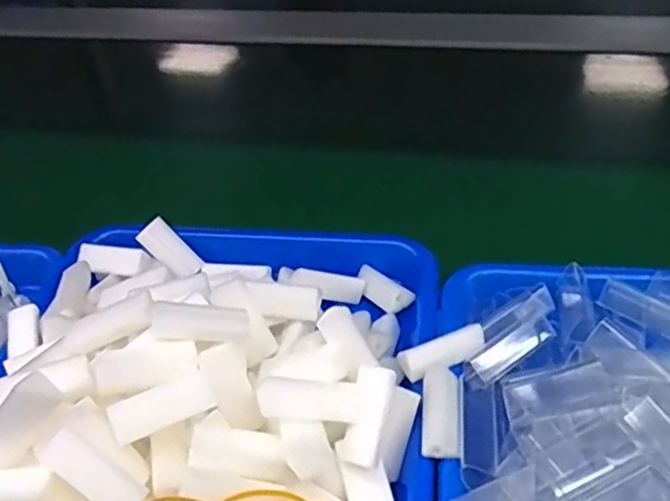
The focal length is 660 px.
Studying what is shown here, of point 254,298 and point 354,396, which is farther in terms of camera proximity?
point 254,298

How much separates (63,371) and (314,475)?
0.12 m

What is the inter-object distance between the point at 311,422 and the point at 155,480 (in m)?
0.07

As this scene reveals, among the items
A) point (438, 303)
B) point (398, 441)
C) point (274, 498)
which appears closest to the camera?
point (274, 498)

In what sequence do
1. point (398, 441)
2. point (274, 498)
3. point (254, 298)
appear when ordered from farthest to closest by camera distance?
point (254, 298), point (398, 441), point (274, 498)

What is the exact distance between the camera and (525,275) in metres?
0.41

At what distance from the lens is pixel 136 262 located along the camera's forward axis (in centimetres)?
43.1

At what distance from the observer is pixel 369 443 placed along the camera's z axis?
308mm

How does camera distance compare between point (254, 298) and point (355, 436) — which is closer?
point (355, 436)

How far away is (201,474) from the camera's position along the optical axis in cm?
29.2

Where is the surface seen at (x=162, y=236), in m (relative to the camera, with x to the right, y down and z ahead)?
(-0.118, -0.010, 0.453)

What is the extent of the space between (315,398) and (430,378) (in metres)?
0.07

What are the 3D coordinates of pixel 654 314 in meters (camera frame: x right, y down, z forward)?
(0.185, 0.037, 0.381)

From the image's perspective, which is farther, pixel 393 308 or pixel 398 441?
pixel 393 308

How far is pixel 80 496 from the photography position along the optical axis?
0.28 meters

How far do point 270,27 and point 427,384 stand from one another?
0.70 m

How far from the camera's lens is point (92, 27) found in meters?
0.94

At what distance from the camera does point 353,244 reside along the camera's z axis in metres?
0.45

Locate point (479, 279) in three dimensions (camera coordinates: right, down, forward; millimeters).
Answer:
(89, 18, 408)

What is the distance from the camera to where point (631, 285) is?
0.40 meters

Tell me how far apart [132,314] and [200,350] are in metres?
0.04

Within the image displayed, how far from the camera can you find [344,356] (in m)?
0.32

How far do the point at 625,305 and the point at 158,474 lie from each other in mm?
275
